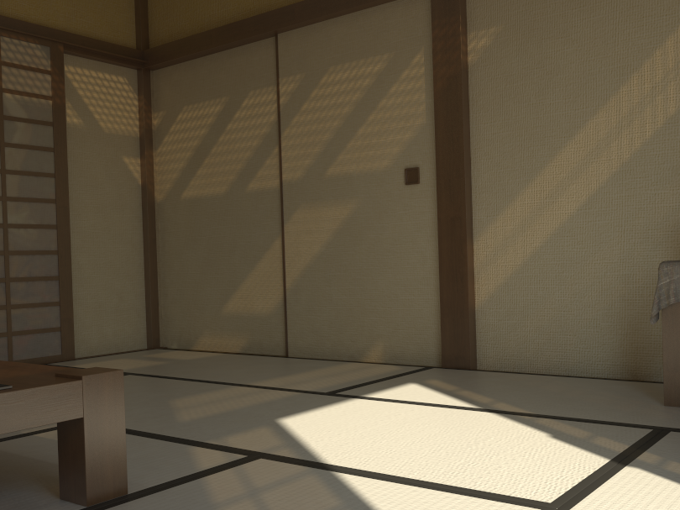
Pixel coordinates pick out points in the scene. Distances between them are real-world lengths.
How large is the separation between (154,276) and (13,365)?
369cm

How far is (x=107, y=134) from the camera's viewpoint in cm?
577

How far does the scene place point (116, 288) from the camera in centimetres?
578

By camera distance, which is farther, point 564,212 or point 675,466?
point 564,212

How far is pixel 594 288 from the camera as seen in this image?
3.84 metres

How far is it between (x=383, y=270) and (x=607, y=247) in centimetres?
141

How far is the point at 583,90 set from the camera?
387 cm

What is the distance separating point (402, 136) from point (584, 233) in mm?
1291

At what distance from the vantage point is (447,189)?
4.28 m

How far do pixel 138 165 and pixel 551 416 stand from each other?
4165 millimetres

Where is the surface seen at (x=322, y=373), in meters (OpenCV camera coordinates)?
(-0.10, 0.68, 4.25)

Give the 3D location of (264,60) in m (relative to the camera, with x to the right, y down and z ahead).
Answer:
(-0.53, -1.37, 5.30)

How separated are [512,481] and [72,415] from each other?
121cm

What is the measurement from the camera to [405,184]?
454cm

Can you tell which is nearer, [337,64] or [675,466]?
[675,466]

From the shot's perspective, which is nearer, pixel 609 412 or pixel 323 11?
pixel 609 412

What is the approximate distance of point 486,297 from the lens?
166 inches

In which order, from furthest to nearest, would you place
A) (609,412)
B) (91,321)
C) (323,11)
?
(91,321) > (323,11) > (609,412)

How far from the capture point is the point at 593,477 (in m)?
2.07

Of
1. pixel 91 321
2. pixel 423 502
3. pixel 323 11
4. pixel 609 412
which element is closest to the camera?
pixel 423 502

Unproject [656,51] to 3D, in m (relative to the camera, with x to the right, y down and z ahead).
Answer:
(1.55, -0.99, 3.64)

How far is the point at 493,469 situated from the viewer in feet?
7.19

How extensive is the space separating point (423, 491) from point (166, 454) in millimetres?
953
